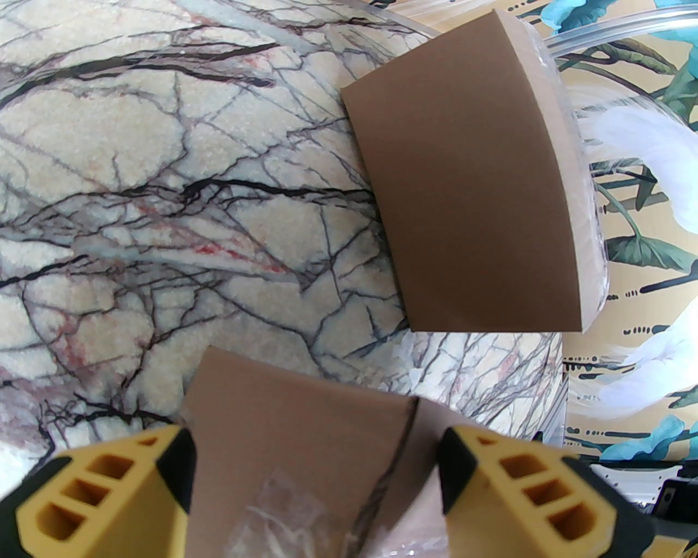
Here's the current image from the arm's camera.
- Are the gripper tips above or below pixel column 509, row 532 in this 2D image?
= above
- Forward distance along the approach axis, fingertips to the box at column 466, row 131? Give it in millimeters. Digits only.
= 175
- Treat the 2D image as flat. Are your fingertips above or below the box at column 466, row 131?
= below
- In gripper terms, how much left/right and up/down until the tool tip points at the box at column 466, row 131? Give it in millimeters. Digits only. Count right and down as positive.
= [116, -65]
